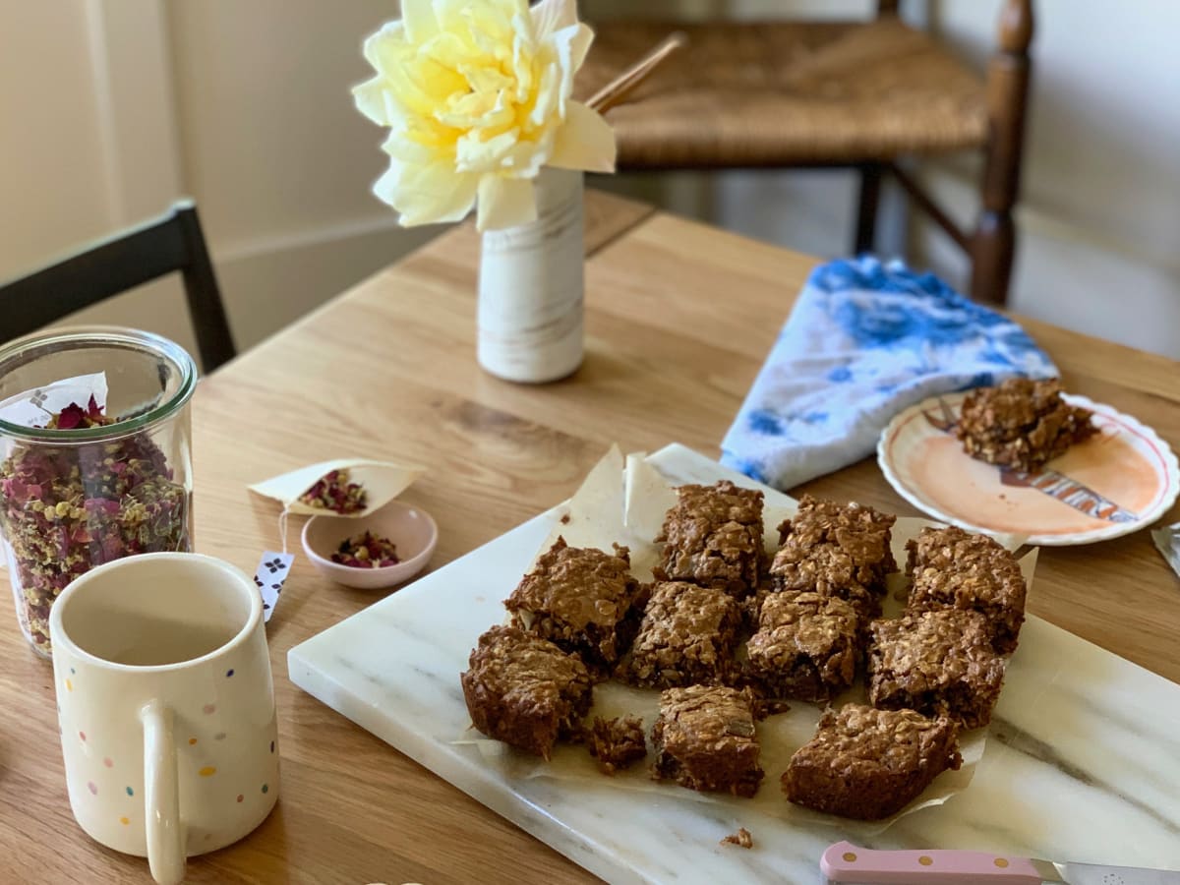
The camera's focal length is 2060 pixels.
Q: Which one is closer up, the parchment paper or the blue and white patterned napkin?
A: the parchment paper
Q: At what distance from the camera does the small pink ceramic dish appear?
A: 1.21 metres
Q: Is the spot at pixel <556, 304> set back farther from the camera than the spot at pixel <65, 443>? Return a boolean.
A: true
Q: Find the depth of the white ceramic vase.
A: 1.31 metres
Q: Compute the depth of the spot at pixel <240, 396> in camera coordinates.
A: 1.32 metres
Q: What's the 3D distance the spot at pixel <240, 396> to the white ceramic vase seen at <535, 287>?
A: 0.20 metres
